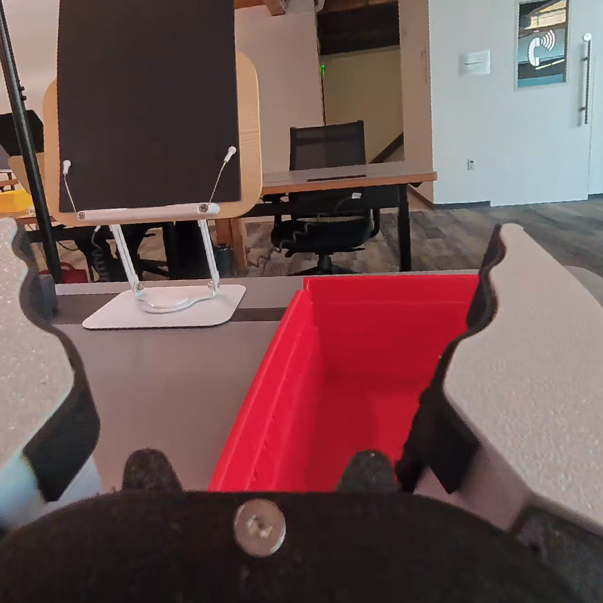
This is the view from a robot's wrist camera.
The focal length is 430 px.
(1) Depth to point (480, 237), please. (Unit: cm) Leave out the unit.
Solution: 358.9
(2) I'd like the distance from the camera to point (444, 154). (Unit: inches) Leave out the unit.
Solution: 177.3
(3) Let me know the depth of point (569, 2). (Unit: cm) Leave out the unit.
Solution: 387.4
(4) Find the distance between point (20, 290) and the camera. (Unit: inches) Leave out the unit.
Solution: 3.3
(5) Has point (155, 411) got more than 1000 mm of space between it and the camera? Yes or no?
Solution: No.
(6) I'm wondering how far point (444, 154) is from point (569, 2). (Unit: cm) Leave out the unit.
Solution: 170.9
